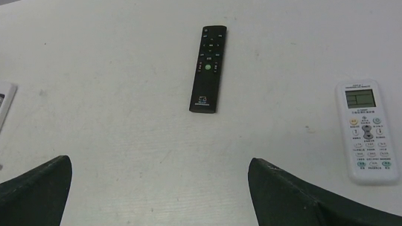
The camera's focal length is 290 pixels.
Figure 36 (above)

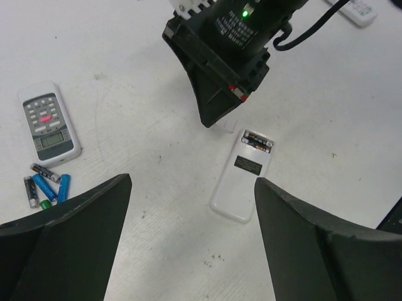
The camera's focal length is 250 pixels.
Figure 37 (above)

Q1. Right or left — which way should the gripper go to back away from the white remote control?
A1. Right.

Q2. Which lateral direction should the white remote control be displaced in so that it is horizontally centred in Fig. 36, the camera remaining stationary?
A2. Left.

